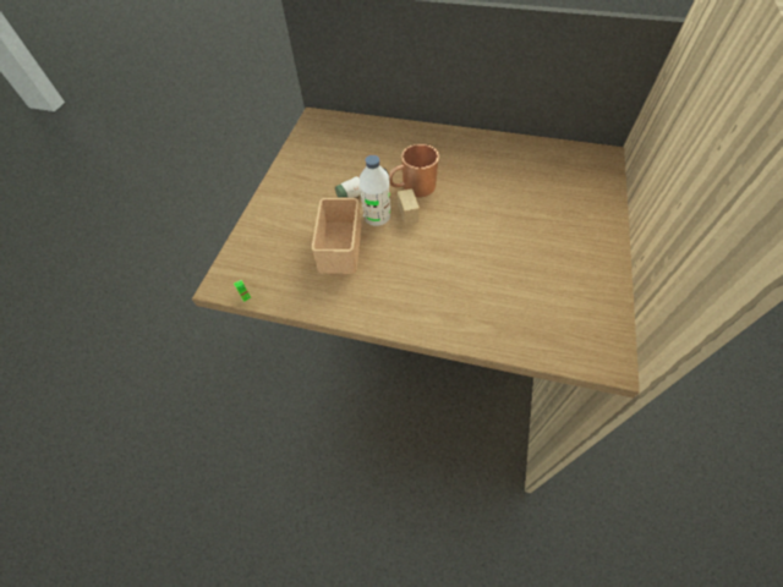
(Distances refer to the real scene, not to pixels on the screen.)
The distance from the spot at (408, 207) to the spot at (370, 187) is 10.9 cm.
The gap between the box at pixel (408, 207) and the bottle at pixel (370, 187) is 2.5 cm.
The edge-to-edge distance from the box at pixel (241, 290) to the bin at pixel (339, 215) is 15.4 cm.
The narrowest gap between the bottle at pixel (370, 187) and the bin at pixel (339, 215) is 1.3 cm.
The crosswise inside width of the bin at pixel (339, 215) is 8.0 cm.
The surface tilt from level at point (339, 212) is 90°.
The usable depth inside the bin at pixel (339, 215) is 7.5 cm.
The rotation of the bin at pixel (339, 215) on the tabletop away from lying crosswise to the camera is 88°.
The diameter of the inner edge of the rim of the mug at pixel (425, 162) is 8.4 cm.
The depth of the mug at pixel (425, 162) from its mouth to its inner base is 8.5 cm.
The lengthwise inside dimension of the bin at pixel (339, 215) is 14.6 cm.
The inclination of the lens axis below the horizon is 56°.
